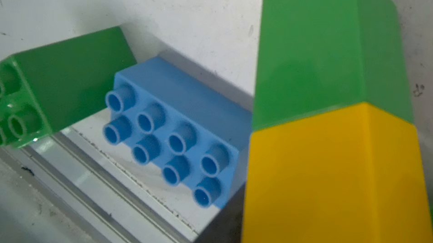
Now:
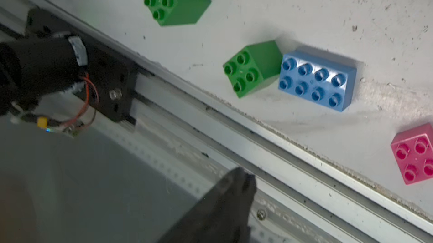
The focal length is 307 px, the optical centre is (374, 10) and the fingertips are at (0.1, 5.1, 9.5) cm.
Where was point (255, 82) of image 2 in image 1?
[32, 134]
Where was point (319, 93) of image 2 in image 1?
[177, 169]
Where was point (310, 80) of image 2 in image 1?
[162, 140]
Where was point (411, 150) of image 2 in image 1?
out of view
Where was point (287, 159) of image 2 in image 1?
[149, 216]
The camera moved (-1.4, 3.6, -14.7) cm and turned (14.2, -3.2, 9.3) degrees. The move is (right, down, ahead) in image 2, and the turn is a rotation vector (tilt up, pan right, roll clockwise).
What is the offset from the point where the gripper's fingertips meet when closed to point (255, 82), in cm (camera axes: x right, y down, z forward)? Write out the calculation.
Same point in image 1: (32, 134)
Lens distortion: small
With the camera's turn undone = (32, 134) rotated by (-14.2, 3.2, -9.3) degrees = (49, 285)
Disparity in x = 49 - 255 = -206 px
Pixels from centre = 49 - 374 = -325 px
Depth = (focal length * move right - pixels from centre * move ahead) / disparity = (307 * (-1.4) - (-325) * (-14.7)) / (-206) = (-429.8 - 4777.5) / (-206) = -5207.3 / (-206) = 25.3 cm
Right of the camera ~ -9.8 cm
Down from the camera ~ 5.5 cm
From the fingertips = (right, down, depth) - fingertips = (-9.8, 5.5, 25.3) - (0.1, 5.1, 9.5) = (-9.9, 0.4, 15.8) cm
Between the fingers? no
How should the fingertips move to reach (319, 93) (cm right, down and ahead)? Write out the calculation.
Same point in image 1: (177, 169)
Lens distortion: small
With the camera's turn undone = (177, 169) rotated by (-14.2, 3.2, -9.3) degrees = (204, 310)
Disparity in y = 310 - 93 = 217 px
Pixels from centre = 310 - 10 = 300 px
Depth = (focal length * move down - pixels from centre * move ahead) / disparity = (307 * 3.6 - 300 * (-14.7)) / 217 = (1105.2 - (-4410)) / 217 = 5515.2 / 217 = 25.4 cm
Right of the camera ~ -4.5 cm
Down from the camera ~ 6.4 cm
From the fingertips = (right, down, depth) - fingertips = (-4.5, 6.4, 25.4) - (0.1, 5.1, 9.5) = (-4.6, 1.3, 15.9) cm
Between the fingers? no
